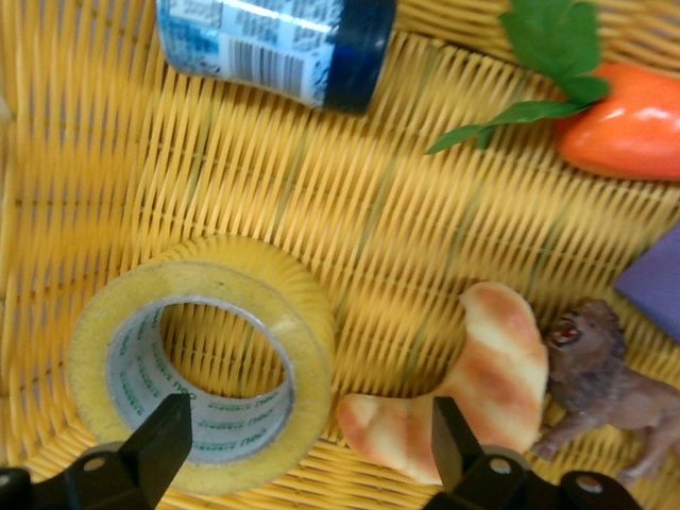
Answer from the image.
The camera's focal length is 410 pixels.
Q: Of the gripper's left or right sides in the wrist camera view, which one lacks the brown figurine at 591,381?
A: left
Q: Which half of the frame is the worse place to drop a tool that must not touch the brown figurine, right or left?
A: right
Q: If the purple block at 650,284 were pushed directly toward the centre of the photo, which way would it move in the image, left or right?
A: left
Q: Someone behind the camera has a finger on the tape. Should I tell them to slide it left or right to reach the purple block at 650,284?
A: right
Q: After swapping the tape with the croissant, is the croissant on the left or right side of the tape, as seen by the camera?
A: left
Q: As a diptych made by cutting this image in two, which panel shows the croissant, right or left?
A: right
